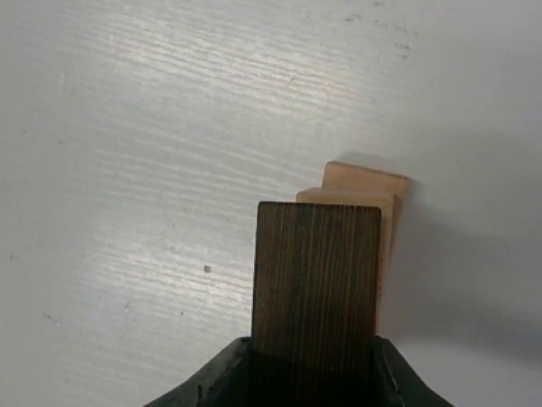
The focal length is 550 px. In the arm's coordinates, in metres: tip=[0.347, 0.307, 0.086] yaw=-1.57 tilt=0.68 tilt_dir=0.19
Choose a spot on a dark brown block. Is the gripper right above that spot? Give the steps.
Dark brown block: pixel (317, 251)
Going straight down, the gripper lands at: (311, 352)
Gap right in the image ≈ 0.005 m
Gap up in the image ≈ 0.030 m
Image right, in the arm's axes = (cos(yaw), sin(yaw)) = (cos(-1.57), sin(-1.57)) = (0.001, -1.000)
Image up, in the arm's axes = (-sin(yaw), cos(yaw)) = (1.000, 0.001)
Move = gap right * image right + gap up * image up = 0.005 * (0.001, -1.000) + 0.030 * (1.000, 0.001) = (0.030, -0.005) m
Target = tip + move = (0.347, 0.307) + (0.030, -0.005) = (0.377, 0.302) m
Distance to move = sqrt(0.030^2 + (-0.005)^2) = 0.030 m
Lined up (within 0.02 m)? 0.030 >= 0.02, so no
